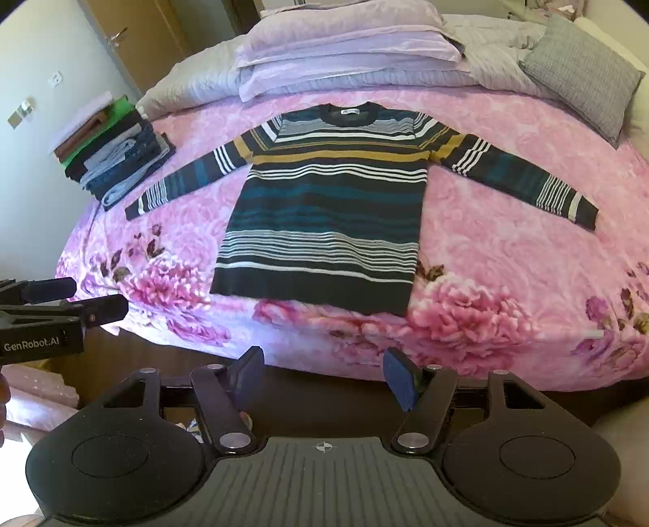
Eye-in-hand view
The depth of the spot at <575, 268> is 0.443 meters.
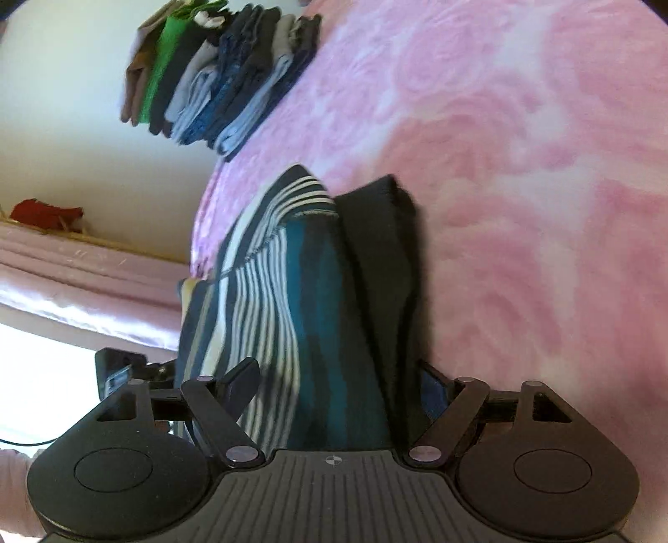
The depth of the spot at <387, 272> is 0.148 meters.
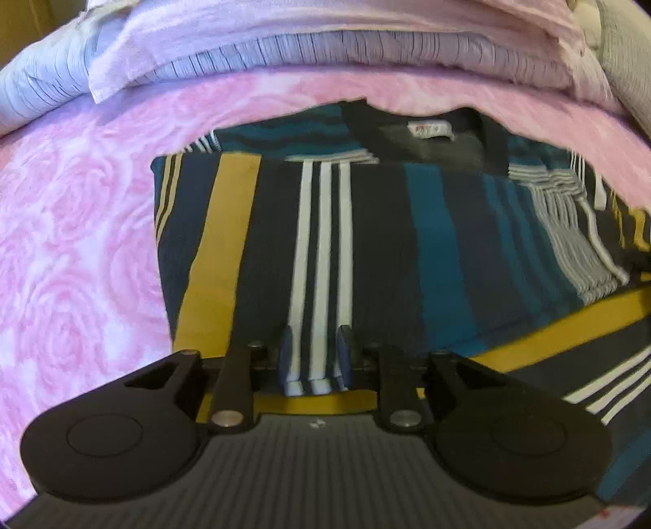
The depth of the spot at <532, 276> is 0.180 meters.
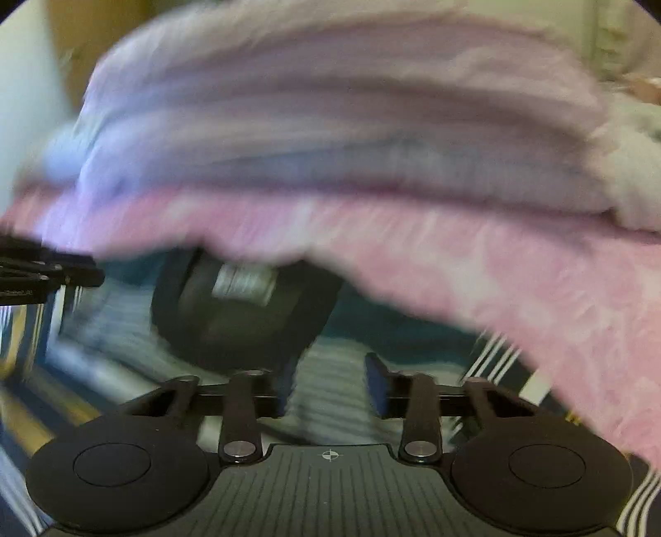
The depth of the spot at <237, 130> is 0.351 meters.
